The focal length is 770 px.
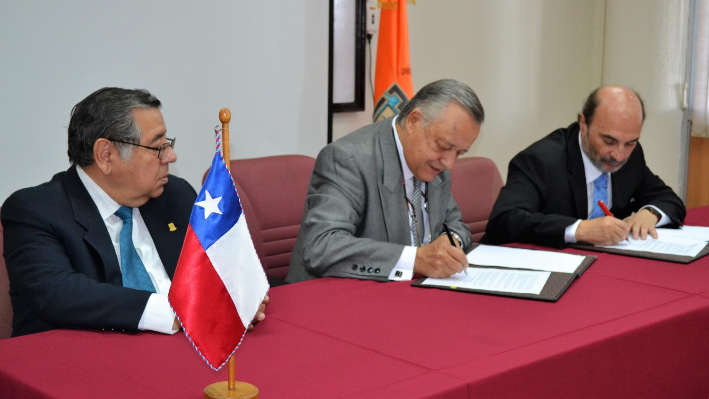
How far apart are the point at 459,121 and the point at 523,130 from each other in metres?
3.41

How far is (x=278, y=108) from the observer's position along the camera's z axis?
4.10 meters

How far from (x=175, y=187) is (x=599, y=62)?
4542 millimetres

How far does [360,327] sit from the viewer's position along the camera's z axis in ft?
5.79

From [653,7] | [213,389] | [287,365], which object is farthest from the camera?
[653,7]

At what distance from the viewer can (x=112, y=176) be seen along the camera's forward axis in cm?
206

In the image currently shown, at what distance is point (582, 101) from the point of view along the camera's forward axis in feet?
19.6

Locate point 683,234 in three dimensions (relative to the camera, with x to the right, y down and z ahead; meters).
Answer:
(1.25, 0.13, 2.91)

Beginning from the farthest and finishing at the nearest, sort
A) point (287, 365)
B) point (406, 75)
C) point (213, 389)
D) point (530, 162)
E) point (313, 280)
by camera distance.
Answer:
point (406, 75) → point (530, 162) → point (313, 280) → point (287, 365) → point (213, 389)

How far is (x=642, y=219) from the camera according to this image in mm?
2914

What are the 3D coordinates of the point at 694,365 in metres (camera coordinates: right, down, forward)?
(0.88, 0.43, 1.99)

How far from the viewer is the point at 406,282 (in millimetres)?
2174

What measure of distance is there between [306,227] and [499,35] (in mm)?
3515

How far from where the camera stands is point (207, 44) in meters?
3.74

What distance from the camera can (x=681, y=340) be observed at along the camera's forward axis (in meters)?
1.92

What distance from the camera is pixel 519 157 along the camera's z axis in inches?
126

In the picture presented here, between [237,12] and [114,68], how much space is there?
73 cm

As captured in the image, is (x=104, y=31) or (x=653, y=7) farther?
(x=653, y=7)

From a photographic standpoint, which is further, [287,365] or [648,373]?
[648,373]

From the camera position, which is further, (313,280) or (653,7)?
(653,7)

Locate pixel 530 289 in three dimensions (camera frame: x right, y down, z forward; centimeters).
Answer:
(47, 24, 207)

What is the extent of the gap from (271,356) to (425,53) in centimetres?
373

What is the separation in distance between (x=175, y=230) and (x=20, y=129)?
1.29 metres
